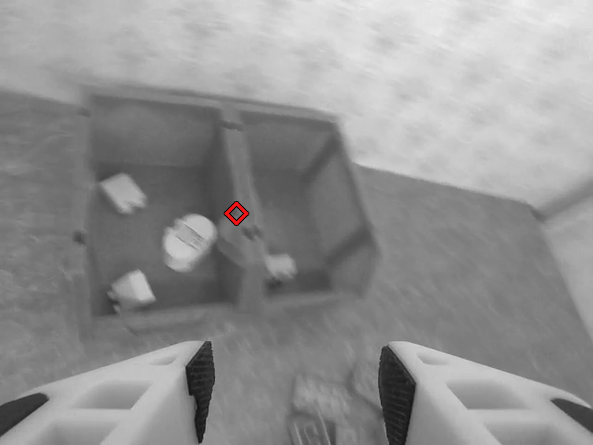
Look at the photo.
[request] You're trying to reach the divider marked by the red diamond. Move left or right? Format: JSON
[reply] {"answer": "left"}
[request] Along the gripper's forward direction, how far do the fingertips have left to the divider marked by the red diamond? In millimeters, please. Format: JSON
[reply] {"answer_mm": 262}
